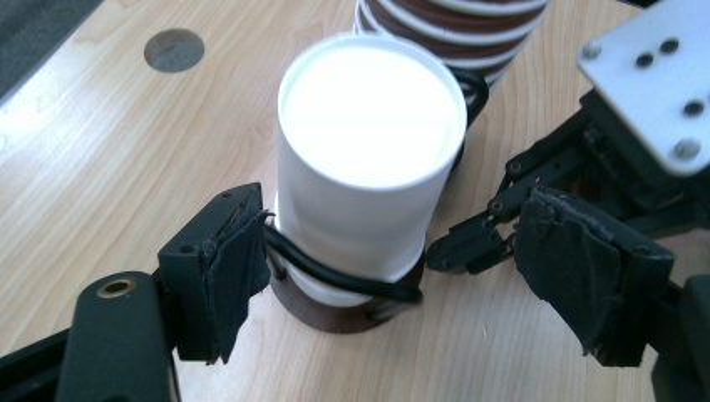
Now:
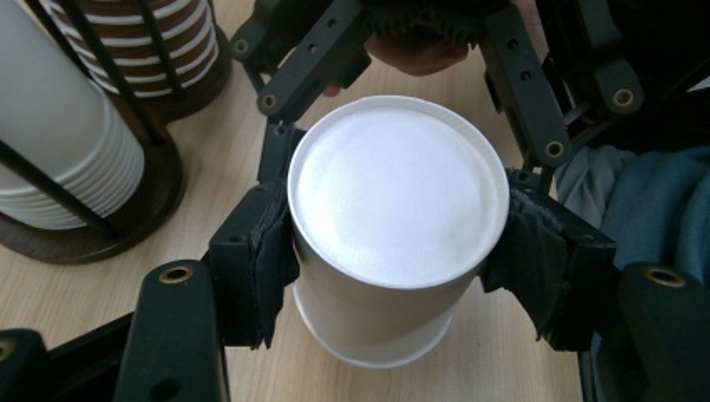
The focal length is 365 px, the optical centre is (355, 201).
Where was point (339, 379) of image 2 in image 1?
out of view
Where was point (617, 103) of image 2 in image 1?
moved
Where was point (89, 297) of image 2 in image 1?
[346, 366]
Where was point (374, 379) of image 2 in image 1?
out of view
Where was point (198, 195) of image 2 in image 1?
[433, 281]
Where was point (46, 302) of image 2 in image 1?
[313, 363]
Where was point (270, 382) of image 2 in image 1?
out of view
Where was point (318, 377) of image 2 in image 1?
out of view
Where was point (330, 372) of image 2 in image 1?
out of view
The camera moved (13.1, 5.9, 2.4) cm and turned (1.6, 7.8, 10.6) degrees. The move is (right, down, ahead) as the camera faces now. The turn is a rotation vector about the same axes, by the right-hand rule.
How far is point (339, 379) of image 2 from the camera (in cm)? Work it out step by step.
Match in image 1: out of view, so can't triangulate
Depth by eye ≈ 19.8 cm
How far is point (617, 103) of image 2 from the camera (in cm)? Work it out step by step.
Match in image 1: it moved, so can't triangulate
Depth by eye ≈ 10.9 cm
